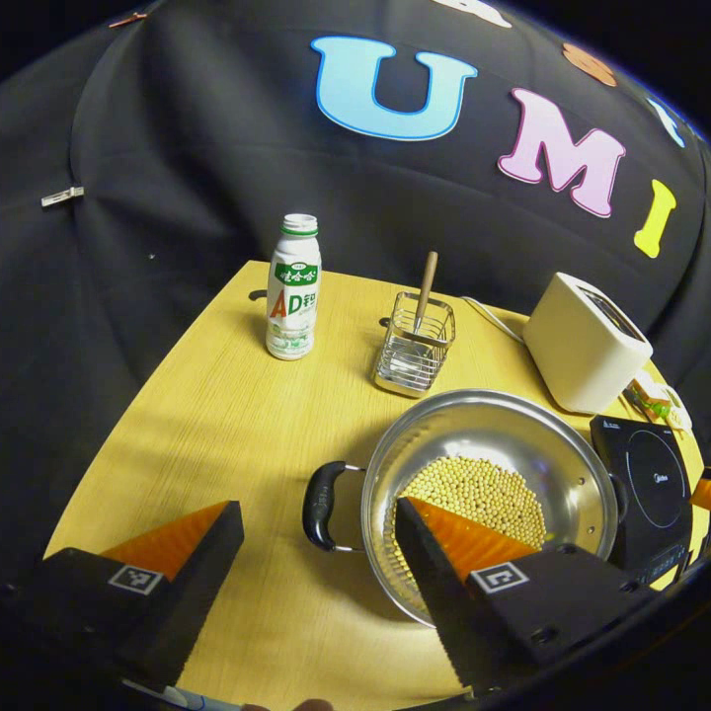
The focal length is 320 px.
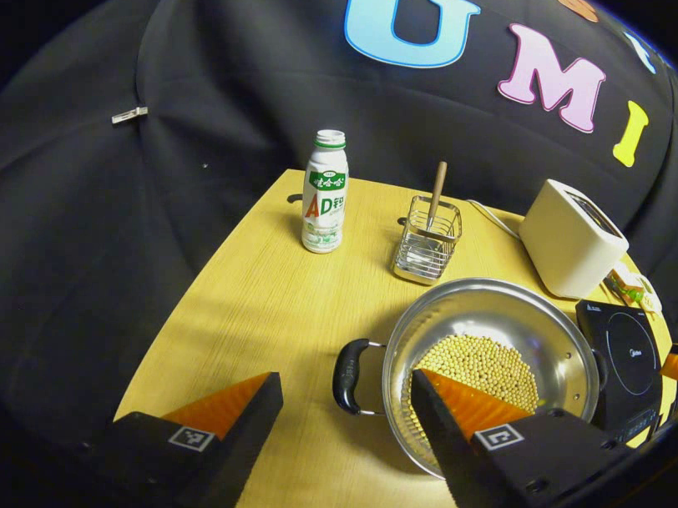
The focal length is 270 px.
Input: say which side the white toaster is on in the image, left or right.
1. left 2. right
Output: 2. right
